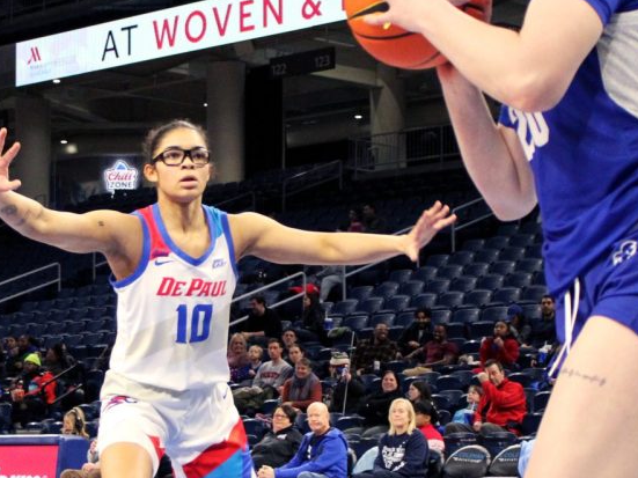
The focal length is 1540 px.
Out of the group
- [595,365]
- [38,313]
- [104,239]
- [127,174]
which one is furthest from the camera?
[127,174]

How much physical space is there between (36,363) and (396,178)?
9217 millimetres

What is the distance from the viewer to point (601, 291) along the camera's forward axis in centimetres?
282

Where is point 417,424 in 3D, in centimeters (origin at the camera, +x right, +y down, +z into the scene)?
(91, 171, 1424)

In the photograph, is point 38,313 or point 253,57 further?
point 253,57

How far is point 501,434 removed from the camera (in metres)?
14.2

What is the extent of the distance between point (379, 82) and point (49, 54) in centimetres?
696

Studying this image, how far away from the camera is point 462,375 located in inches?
644

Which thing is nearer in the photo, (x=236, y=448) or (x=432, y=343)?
(x=236, y=448)

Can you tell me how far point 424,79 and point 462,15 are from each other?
31152 mm

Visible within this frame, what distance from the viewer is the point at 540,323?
707 inches

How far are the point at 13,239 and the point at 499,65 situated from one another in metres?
31.8

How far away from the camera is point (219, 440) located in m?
5.68

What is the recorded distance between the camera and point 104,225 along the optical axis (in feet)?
18.3

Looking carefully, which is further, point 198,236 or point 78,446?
point 78,446

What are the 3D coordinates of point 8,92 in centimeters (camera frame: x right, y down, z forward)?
(-713, -338, 3558)

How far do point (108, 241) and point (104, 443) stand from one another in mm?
730

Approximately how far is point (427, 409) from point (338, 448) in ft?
3.10

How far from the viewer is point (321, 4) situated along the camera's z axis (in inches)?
1021

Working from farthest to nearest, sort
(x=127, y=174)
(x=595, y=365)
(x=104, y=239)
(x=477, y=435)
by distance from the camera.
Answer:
(x=127, y=174) > (x=477, y=435) > (x=104, y=239) > (x=595, y=365)

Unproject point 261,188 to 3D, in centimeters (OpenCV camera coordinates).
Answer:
(-111, -97, 2960)

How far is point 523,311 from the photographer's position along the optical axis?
18.4 m

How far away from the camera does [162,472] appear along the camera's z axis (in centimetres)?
1515
